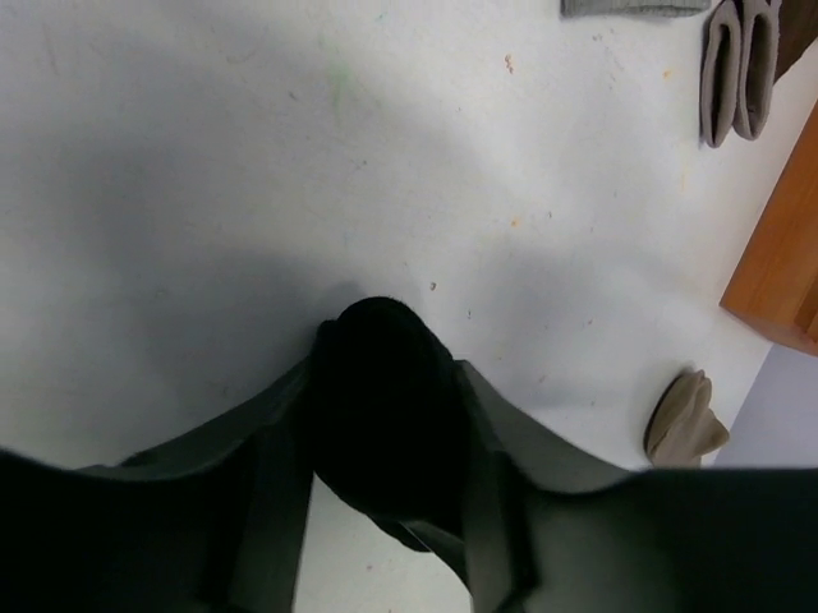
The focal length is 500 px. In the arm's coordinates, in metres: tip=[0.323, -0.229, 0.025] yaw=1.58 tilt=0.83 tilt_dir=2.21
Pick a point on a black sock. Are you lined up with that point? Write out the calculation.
Black sock: at (381, 434)
Going straight down, the gripper lands at: (355, 348)
Offset right in the image ≈ -0.018 m, after correcting for the viewing angle (in raw pixels, the point is right of the landing spot)
Offset up in the image ≈ -0.003 m
Image right, in the arm's axes = (cos(yaw), sin(yaw)) = (cos(1.58), sin(1.58)) = (-0.009, 1.000)
Image up, in the arm's axes = (-sin(yaw), cos(yaw)) = (-1.000, -0.009)
Move = offset right × image right + offset up × image up = -0.018 × (-0.009, 1.000) + (-0.003) × (-1.000, -0.009) = (0.003, -0.018) m
Target = tip + move = (0.323, -0.229) + (0.003, -0.018) = (0.326, -0.247) m
Distance to move = √(0.003² + (-0.018)²) = 0.018 m
Lined up (within 0.02 m)? 0.018 < 0.02, so yes
